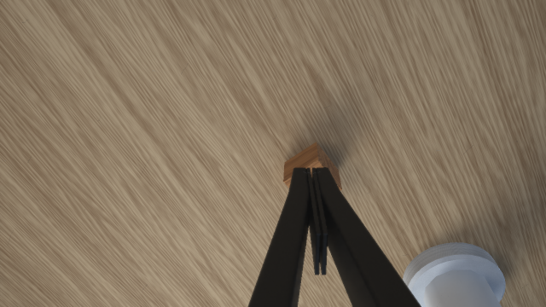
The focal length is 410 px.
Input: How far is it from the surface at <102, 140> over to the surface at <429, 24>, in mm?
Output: 279 millimetres
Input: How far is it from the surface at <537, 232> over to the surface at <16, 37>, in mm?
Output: 471 millimetres
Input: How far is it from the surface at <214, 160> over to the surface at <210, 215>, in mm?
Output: 58 millimetres
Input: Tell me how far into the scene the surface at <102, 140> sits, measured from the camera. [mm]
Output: 353 millimetres
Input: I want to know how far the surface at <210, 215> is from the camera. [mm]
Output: 382 millimetres
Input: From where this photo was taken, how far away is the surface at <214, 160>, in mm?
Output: 356 millimetres
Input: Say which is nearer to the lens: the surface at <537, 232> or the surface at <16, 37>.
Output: the surface at <16, 37>
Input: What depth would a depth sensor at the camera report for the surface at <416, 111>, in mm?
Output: 327 millimetres
